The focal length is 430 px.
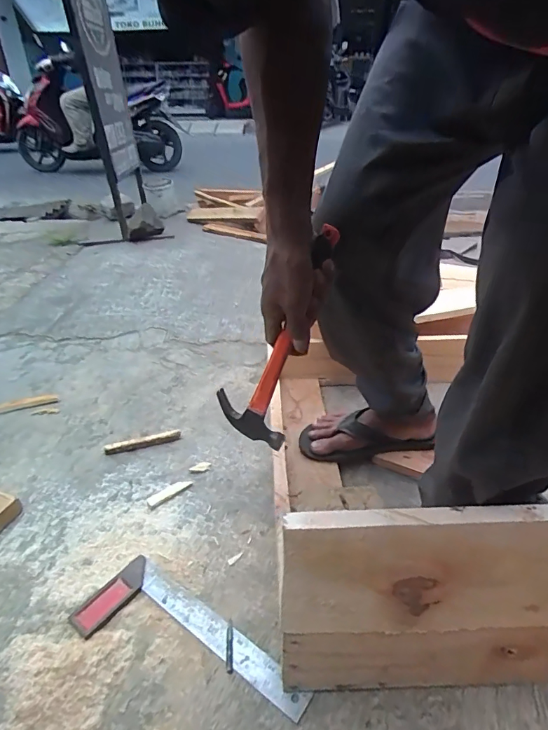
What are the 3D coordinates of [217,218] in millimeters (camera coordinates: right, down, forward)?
(-313, -815, 2389)

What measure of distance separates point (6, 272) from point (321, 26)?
1.911 meters

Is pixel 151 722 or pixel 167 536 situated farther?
pixel 167 536

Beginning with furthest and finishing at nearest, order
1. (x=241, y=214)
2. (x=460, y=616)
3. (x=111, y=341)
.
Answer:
(x=241, y=214) → (x=111, y=341) → (x=460, y=616)

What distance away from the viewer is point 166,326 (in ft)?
4.344

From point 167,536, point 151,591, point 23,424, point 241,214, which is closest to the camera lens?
point 151,591

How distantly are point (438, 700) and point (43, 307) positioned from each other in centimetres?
152.4

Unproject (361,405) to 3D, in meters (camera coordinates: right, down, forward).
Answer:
(0.196, 0.092, 0.966)

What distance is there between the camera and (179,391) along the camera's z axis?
3.363 feet

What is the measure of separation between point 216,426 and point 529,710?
2.113ft

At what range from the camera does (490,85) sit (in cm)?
42.2

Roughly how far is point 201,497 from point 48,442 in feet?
1.205

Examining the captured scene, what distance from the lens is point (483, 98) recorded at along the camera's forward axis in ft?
1.406

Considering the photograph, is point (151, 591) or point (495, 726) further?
point (151, 591)

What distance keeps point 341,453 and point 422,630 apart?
14.29 inches

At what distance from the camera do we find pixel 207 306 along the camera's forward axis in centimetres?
145.3

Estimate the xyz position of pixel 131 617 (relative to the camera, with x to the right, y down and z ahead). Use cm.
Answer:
(-18.9, 33.5, 57.1)

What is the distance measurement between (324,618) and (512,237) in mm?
378

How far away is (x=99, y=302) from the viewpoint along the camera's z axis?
4.947ft

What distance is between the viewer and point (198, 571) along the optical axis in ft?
2.049

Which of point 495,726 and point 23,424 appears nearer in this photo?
point 495,726

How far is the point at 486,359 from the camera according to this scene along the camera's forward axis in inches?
13.29

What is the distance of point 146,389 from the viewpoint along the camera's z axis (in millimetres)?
1038
